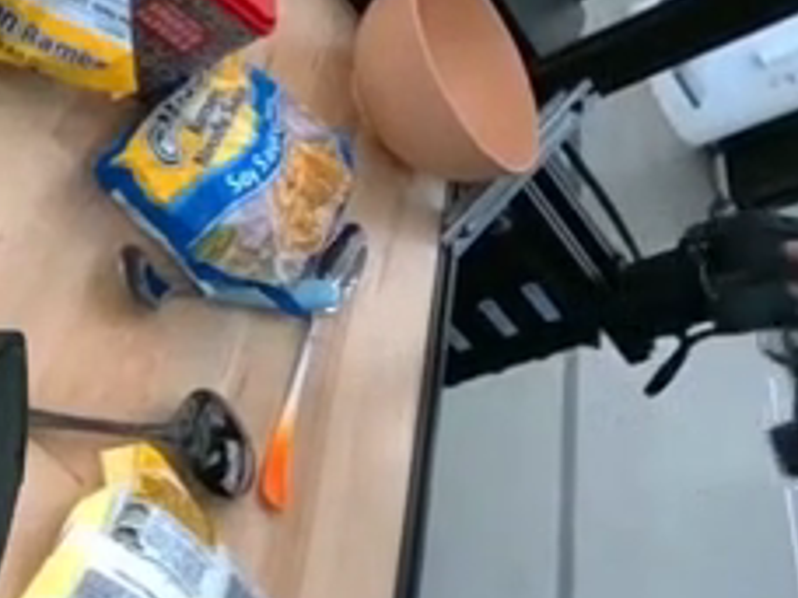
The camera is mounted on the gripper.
right or left: to end up in the horizontal centre of the frame, which way does the ramen packet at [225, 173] move?
(a) right
(b) left
a
Is the ramen packet less wide than 250 millimeters?
(a) No
(b) Yes
b
